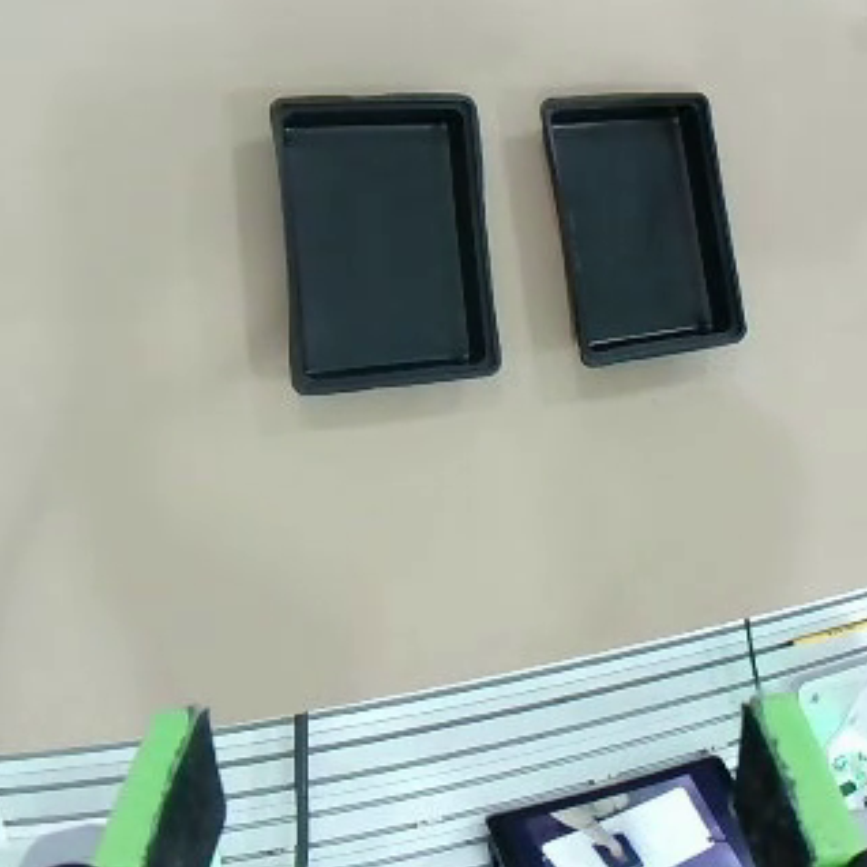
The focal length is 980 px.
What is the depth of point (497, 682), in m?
0.84
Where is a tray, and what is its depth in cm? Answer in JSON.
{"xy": [383, 175], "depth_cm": 64.6}
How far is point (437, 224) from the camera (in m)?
0.66
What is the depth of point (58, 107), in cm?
57.4
